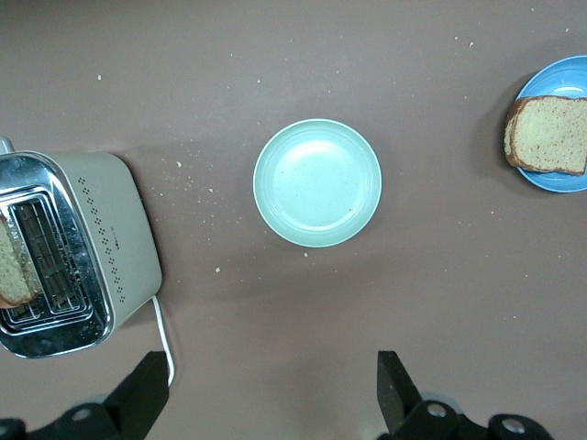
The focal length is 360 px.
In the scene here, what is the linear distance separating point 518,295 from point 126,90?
723 mm

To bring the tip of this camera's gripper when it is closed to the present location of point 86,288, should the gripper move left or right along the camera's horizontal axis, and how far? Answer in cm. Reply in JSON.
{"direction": "left", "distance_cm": 23.9}

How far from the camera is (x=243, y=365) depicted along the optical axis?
63.2cm

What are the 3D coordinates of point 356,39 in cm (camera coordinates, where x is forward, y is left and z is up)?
(52.8, -9.0, 27.5)

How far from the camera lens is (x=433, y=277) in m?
0.595

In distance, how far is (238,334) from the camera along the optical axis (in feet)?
2.037

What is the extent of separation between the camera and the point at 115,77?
54.4 centimetres

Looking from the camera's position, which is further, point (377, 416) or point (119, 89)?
point (377, 416)

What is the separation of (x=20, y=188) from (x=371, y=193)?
0.456 meters

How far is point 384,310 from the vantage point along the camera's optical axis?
0.608 metres

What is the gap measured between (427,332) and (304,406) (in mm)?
259

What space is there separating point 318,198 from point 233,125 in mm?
176

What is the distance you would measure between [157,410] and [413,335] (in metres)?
0.556

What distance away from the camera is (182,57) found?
0.536 m

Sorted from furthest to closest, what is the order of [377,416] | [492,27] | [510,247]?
[377,416]
[510,247]
[492,27]

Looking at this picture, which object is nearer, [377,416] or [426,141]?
[426,141]

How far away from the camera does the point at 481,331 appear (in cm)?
61.1

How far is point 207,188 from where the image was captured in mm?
574

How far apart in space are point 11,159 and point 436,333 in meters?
0.656

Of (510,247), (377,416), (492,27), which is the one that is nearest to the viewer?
(492,27)

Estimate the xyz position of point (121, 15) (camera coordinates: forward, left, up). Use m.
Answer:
(0.527, 0.262, 0.312)

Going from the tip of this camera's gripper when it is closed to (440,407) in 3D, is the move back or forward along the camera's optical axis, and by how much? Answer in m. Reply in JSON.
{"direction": "back", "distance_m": 0.060}

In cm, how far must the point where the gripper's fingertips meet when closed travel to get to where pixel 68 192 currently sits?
36.1

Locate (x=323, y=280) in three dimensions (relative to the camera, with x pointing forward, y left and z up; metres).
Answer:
(0.599, -0.045, -0.095)

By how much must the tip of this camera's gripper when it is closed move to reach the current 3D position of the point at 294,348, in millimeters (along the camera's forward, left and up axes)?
(460, -8, -158)

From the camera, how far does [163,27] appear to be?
0.529 m
